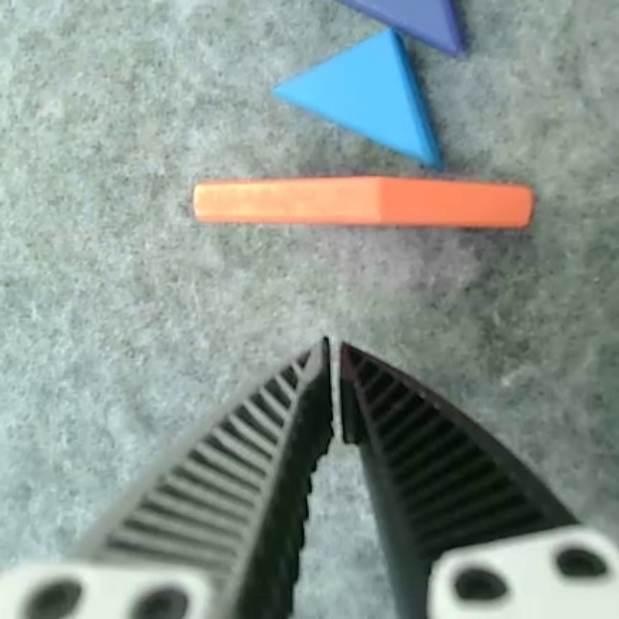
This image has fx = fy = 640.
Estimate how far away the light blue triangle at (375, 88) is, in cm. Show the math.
Real size ≈ 2.6 cm
Endpoints: (355, 131), (400, 37)
Apparent size = √((400 − 355)² + (131 − 37)²) = 104 px
Distance from the camera = focal length × real size ÷ apparent size = 640 × 2.6 ÷ 104 = 16.0 cm
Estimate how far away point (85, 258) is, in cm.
20.8
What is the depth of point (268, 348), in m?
0.184
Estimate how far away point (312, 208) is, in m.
0.143
